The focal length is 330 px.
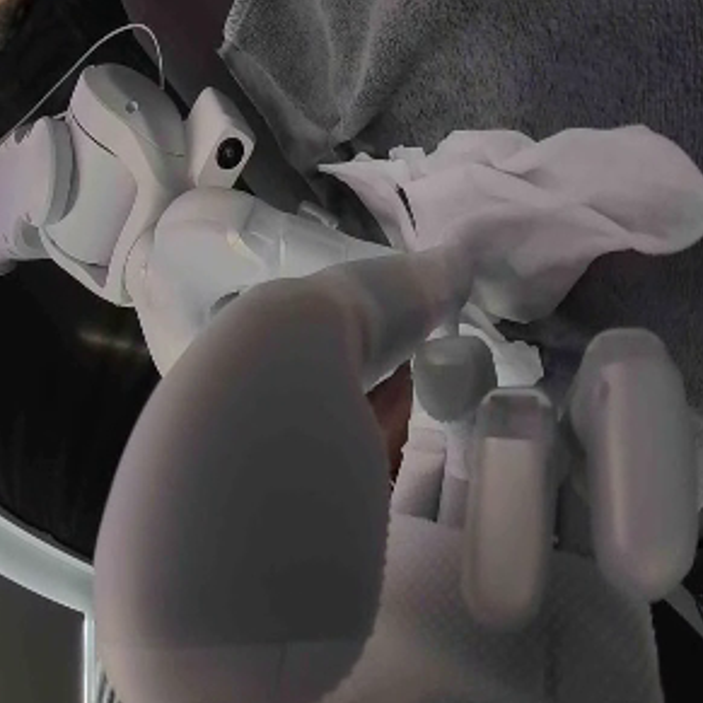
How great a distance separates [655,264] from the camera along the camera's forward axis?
0.07 metres

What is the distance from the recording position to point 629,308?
3.32 inches

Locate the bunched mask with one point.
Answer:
(537, 216)

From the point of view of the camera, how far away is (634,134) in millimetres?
47

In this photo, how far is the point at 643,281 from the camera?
0.238 ft
